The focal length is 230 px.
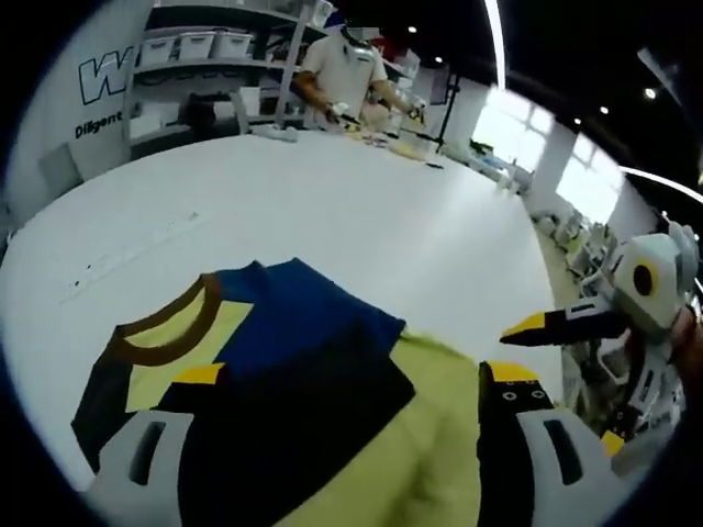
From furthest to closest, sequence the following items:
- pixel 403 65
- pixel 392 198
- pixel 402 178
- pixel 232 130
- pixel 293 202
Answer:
pixel 403 65 > pixel 232 130 > pixel 402 178 > pixel 392 198 > pixel 293 202

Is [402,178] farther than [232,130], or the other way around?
[232,130]

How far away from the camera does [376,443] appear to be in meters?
0.14

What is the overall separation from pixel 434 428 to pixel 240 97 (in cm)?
234.8

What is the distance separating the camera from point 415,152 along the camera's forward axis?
1159 millimetres

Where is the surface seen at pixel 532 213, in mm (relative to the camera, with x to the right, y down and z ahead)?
(4128, -1167, 4243)

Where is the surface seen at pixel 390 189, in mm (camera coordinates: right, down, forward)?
(86, -187, 567)

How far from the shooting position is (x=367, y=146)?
994mm

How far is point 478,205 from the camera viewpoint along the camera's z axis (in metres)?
0.69

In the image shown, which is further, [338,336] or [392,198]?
[392,198]

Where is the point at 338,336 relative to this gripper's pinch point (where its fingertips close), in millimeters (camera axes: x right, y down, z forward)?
(-14, 17, 83)

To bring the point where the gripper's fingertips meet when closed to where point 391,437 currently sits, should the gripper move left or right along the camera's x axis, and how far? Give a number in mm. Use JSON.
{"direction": "right", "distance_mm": 30}

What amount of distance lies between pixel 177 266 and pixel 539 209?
19.901ft

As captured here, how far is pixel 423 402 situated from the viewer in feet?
0.57

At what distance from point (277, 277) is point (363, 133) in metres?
1.38

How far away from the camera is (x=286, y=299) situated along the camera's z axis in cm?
22.6

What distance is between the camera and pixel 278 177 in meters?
0.48

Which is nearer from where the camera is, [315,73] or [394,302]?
[394,302]

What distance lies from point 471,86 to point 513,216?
5214 mm

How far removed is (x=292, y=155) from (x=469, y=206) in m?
0.57

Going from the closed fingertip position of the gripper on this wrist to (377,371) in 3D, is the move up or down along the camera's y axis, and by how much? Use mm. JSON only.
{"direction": "down", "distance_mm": 45}

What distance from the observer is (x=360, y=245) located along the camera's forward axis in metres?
0.34

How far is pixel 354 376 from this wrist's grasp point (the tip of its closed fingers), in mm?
72

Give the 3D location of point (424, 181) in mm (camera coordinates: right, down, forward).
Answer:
(228, -273, 724)

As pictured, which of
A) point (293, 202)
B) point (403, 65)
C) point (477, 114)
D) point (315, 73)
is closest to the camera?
point (293, 202)

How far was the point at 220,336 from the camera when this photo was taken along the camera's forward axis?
0.17 meters

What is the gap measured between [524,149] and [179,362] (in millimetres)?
5959
